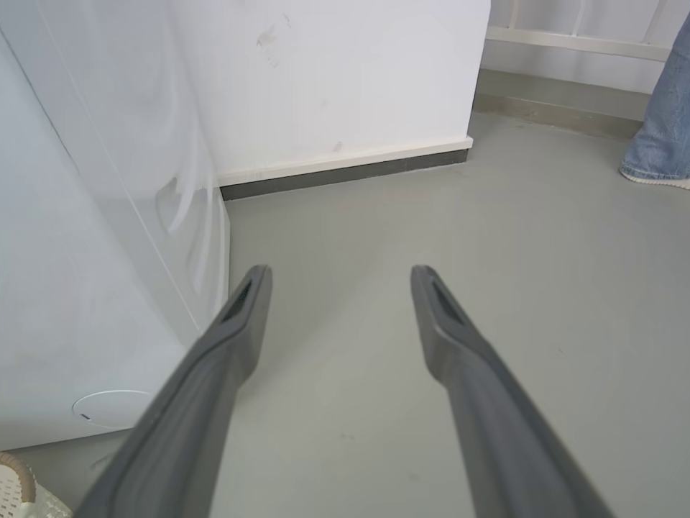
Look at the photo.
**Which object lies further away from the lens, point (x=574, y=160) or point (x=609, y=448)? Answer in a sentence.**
Point (x=574, y=160) is deeper.

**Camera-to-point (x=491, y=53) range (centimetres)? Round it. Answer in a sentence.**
The depth is 145 centimeters.

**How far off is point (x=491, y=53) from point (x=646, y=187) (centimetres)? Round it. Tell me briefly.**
roughly 86 centimeters

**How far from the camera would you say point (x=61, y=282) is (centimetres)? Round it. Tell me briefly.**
29 centimeters, roughly.

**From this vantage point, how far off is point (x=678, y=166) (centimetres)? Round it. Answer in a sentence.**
The camera is 91 centimeters from point (x=678, y=166).

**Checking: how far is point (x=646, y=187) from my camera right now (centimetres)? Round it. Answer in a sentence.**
I'd say 93 centimeters.

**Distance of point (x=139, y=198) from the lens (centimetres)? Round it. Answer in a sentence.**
I'd estimate 34 centimeters.

